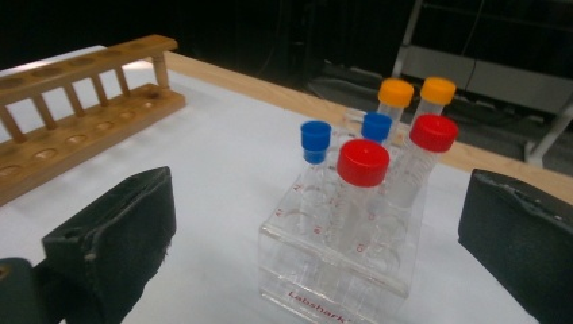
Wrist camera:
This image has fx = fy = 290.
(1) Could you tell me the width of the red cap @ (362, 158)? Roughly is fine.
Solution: 2 centimetres
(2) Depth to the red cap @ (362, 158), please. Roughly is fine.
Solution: 12 centimetres
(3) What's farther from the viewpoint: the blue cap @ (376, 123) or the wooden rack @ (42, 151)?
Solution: The wooden rack
